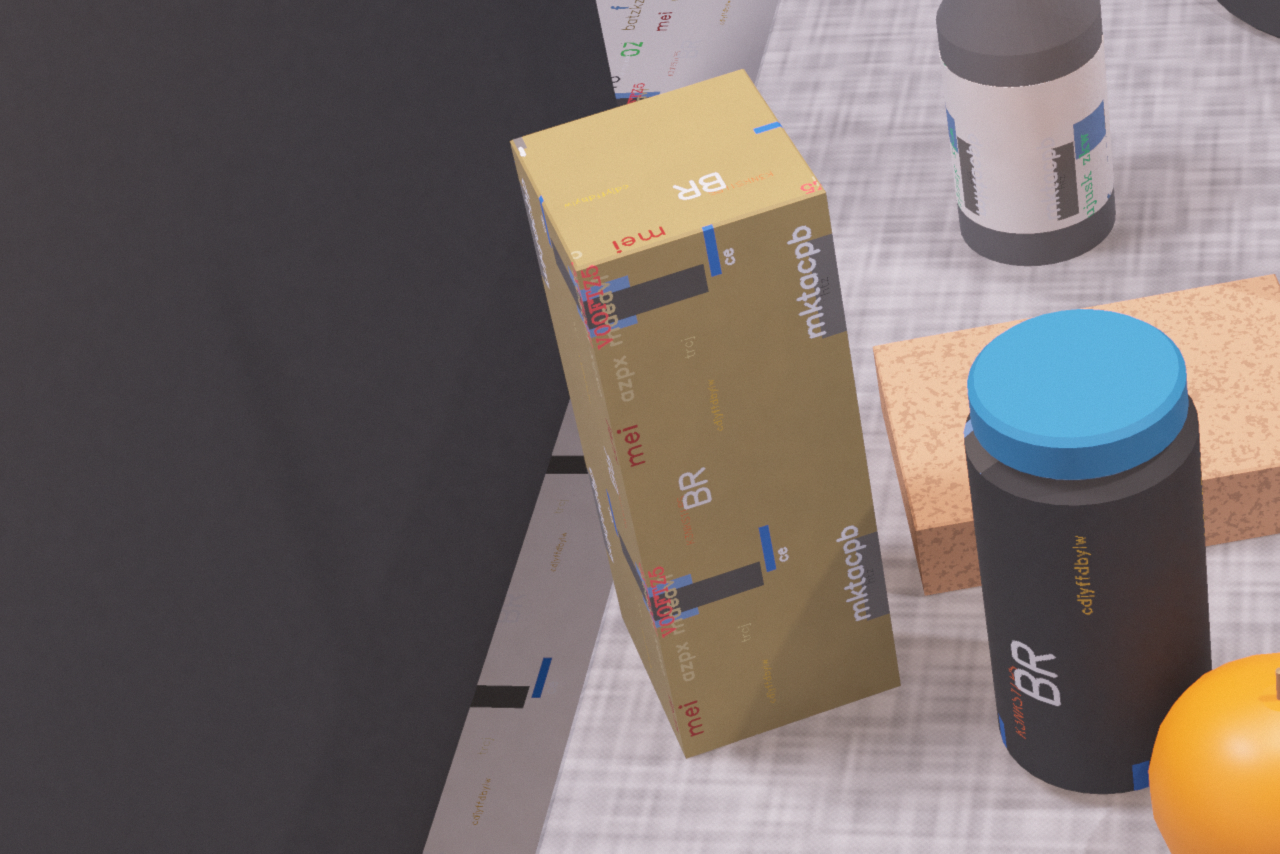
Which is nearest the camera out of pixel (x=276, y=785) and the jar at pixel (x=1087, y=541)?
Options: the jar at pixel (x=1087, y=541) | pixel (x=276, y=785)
the jar at pixel (x=1087, y=541)
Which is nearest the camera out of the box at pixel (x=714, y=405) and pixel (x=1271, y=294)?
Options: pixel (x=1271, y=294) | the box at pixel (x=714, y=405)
the box at pixel (x=714, y=405)
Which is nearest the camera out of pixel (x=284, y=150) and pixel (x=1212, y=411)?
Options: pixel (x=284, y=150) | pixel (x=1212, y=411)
pixel (x=1212, y=411)
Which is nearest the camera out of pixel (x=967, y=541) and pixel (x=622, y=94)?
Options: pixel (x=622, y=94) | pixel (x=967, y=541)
pixel (x=967, y=541)
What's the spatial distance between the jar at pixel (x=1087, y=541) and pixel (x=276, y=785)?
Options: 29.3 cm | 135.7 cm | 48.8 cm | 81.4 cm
81.4 cm
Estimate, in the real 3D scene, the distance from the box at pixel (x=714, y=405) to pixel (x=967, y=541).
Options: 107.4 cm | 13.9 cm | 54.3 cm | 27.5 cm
13.9 cm
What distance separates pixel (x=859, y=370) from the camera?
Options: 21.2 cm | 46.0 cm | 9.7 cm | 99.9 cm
99.9 cm
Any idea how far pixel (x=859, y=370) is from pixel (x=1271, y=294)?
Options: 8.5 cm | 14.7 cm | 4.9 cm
14.7 cm
